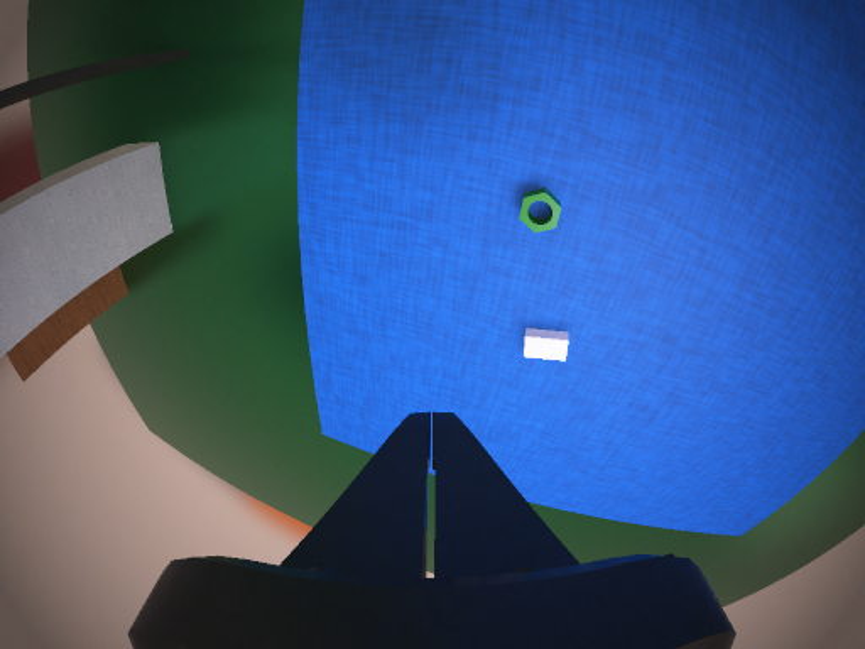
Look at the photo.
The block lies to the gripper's right.
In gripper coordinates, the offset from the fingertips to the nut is 8.6 centimeters to the right, 6.6 centimeters up and 19.1 centimeters forward.
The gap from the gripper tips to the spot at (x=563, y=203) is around 23.4 centimeters.
